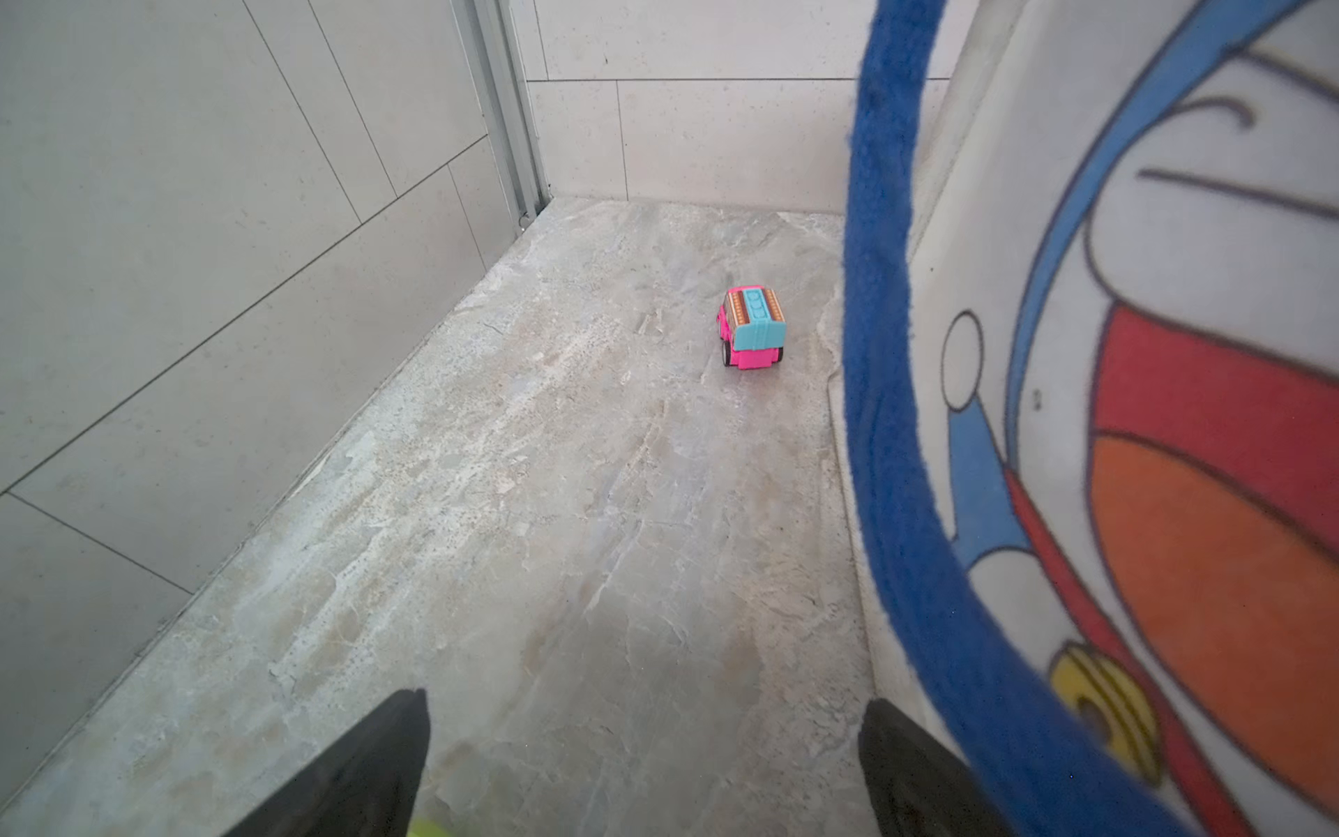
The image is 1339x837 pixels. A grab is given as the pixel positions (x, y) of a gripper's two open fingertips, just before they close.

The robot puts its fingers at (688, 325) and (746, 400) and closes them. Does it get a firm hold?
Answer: No

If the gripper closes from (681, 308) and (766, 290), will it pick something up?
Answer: No

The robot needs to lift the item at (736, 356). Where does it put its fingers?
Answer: [[702, 348], [795, 339]]

